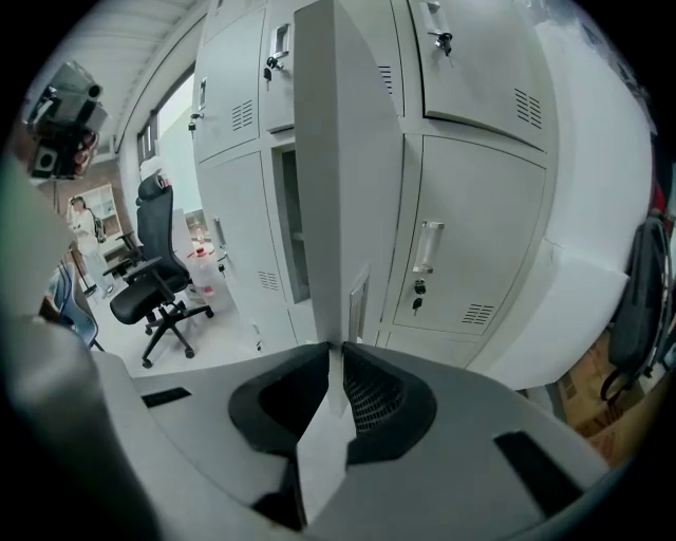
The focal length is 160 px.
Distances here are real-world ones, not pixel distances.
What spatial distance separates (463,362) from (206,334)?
4.899 feet

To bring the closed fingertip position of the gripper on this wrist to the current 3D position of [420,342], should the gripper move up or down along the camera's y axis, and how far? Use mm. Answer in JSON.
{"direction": "down", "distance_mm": 161}

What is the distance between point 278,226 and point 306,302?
0.23 meters

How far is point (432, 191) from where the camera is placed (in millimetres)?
238

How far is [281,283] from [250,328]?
0.40 m

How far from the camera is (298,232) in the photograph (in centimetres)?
42.4

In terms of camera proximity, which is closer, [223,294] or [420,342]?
[420,342]

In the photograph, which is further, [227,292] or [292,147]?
[227,292]

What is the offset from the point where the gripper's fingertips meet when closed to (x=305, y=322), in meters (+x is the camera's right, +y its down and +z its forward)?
(-0.101, 0.129, 0.402)

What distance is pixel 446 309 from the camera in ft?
1.09

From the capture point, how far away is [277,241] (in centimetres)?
38.6

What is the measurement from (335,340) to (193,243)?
6.979 ft

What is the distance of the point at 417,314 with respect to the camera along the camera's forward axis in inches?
14.26

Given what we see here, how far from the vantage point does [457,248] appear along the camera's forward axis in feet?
0.88

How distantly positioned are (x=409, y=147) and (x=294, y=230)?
1.070 ft

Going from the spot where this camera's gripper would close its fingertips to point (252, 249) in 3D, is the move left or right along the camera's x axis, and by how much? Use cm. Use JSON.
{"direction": "left", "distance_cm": 24.0}

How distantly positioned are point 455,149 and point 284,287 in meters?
0.51

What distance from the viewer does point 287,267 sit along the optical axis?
41.8 cm

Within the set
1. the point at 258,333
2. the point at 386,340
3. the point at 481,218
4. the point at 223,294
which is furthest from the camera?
the point at 223,294

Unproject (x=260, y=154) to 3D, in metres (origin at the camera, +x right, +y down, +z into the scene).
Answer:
(-0.174, -0.253, 0.292)

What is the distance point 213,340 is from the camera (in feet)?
2.96

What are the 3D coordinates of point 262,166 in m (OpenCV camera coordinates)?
(-0.170, -0.228, 0.303)

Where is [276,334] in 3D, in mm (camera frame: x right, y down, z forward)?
(-261, 279, 618)

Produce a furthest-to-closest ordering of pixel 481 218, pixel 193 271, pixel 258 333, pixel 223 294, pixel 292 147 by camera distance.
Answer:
pixel 223 294
pixel 193 271
pixel 258 333
pixel 292 147
pixel 481 218

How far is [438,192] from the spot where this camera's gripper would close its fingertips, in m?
0.29

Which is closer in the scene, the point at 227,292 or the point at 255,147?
the point at 255,147

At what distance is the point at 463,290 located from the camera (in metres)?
0.30
